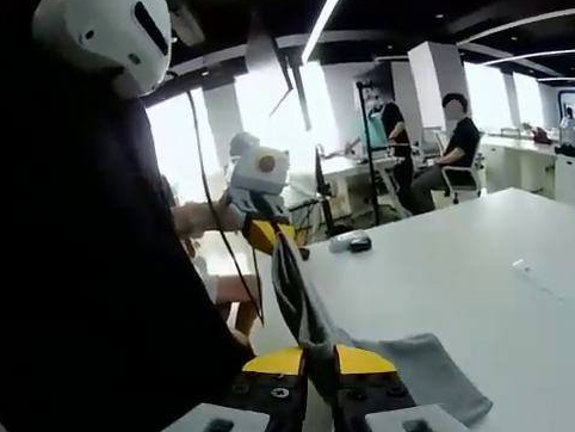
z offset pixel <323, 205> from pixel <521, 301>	2.6 ft.
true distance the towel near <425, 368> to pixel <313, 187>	2.5 ft.
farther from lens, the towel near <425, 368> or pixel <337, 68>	Pixel <337, 68>.
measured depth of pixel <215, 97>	13.5 ft.
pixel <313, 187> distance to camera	3.1 ft.
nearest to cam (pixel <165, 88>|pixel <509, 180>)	Pixel <509, 180>.
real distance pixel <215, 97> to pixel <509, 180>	15.8 ft.
